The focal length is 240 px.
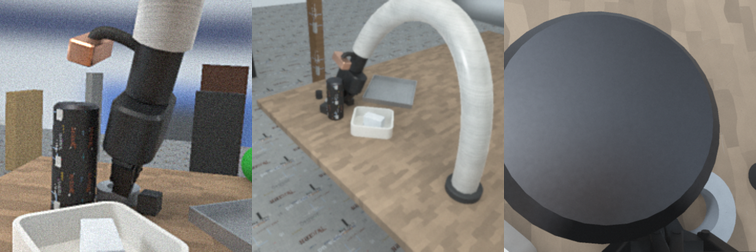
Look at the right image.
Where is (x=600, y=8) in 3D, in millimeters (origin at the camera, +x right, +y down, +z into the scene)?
(-25, -100, 211)

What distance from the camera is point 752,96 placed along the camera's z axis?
0.218 meters

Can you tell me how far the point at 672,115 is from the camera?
53 mm

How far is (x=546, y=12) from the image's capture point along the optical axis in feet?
0.660

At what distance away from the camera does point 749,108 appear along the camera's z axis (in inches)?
8.46

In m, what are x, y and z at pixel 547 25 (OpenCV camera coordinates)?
(-0.017, -0.021, 0.053)

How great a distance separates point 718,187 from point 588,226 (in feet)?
0.484

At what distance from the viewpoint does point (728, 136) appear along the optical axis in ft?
0.670

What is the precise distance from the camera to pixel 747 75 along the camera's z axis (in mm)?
223

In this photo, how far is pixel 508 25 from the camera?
0.633ft

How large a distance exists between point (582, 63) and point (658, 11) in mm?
196

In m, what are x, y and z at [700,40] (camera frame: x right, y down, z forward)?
(0.065, -0.080, 0.223)

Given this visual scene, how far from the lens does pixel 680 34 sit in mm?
220

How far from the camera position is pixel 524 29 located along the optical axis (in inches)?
7.66
